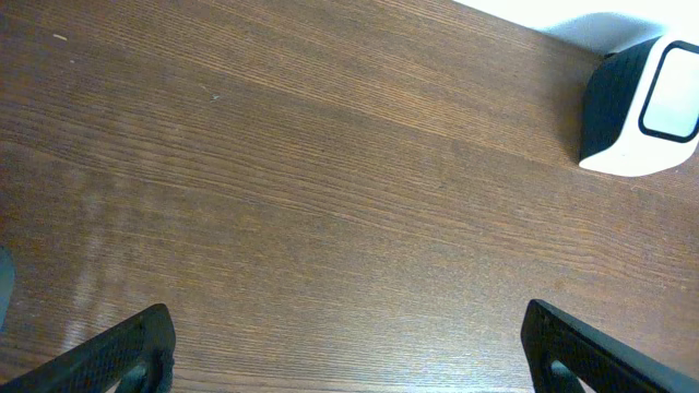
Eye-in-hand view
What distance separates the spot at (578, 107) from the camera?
The camera is 39.9 centimeters from the spot at (578, 107).

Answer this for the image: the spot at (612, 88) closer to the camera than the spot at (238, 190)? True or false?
false

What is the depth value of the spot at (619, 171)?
38.8 centimeters from the camera.

